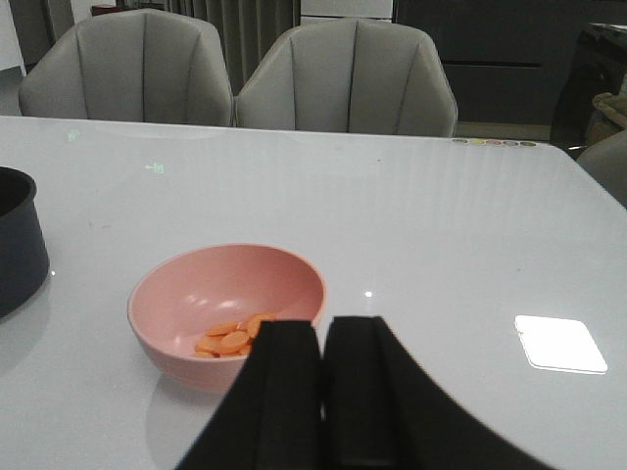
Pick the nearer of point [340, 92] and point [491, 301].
point [491, 301]
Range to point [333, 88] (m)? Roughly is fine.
1.06 metres
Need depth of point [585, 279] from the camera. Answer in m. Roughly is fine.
0.45 metres
